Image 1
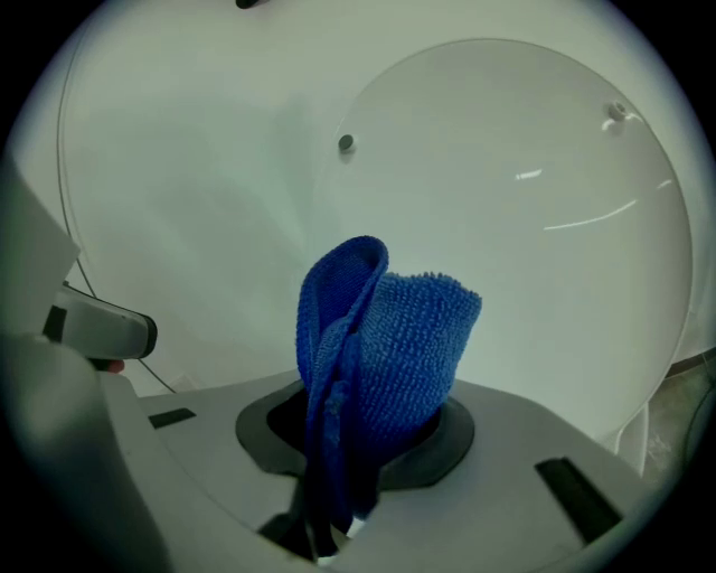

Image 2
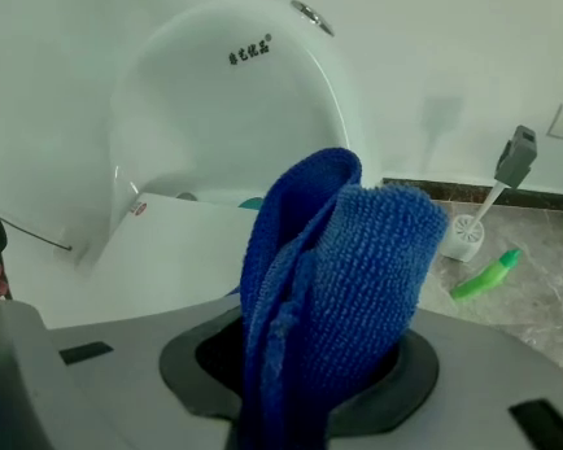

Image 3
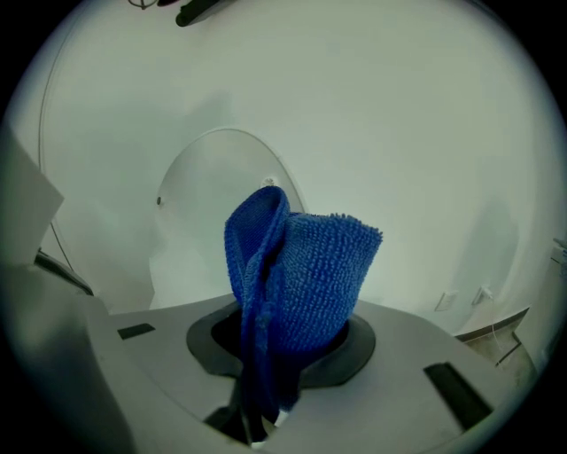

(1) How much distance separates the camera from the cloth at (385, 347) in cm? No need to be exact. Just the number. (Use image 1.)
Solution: 5
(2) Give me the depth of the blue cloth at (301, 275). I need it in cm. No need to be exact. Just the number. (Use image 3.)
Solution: 5
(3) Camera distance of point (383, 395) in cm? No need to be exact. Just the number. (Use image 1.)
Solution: 5
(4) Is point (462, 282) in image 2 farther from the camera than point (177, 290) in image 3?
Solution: yes
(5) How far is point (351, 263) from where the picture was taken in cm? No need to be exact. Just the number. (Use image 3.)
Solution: 5
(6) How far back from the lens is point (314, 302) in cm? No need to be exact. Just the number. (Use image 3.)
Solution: 4
